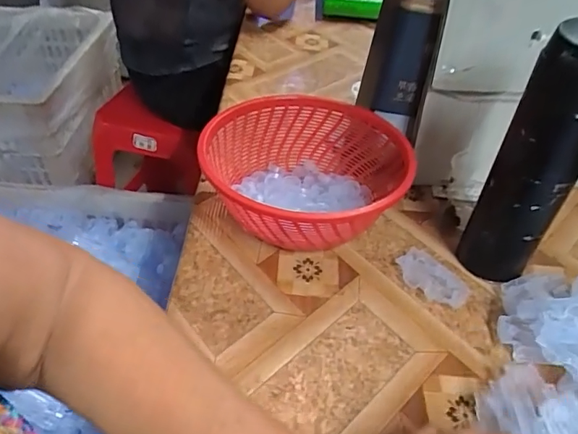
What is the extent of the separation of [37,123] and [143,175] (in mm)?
470

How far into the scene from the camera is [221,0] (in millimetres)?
917

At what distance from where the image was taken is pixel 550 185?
36.7 centimetres

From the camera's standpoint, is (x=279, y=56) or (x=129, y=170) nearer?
(x=279, y=56)

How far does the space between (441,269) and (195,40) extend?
0.716 meters

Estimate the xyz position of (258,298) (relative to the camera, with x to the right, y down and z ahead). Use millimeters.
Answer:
(-27, 73, 421)

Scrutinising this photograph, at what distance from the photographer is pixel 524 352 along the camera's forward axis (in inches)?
15.03

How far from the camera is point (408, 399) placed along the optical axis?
360 mm

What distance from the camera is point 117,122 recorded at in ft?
3.600

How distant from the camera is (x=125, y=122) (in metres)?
1.092

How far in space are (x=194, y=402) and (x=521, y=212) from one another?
29.8 centimetres

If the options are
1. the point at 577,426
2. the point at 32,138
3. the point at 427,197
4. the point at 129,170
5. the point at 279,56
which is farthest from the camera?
the point at 129,170

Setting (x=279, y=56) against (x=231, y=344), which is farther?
(x=279, y=56)

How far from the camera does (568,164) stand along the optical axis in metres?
0.354

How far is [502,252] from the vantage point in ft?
1.406

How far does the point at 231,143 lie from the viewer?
20.82 inches

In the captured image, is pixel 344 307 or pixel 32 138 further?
pixel 32 138

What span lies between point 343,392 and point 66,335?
20.1 cm

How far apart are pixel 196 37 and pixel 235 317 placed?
0.705 m

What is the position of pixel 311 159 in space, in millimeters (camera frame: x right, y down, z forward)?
(27, -69, 569)

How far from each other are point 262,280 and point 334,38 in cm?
58.3

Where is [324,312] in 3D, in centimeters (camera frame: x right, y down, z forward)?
(3.1, 8.4, 41.3)

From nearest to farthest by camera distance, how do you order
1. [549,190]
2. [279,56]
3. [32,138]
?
[549,190] → [279,56] → [32,138]
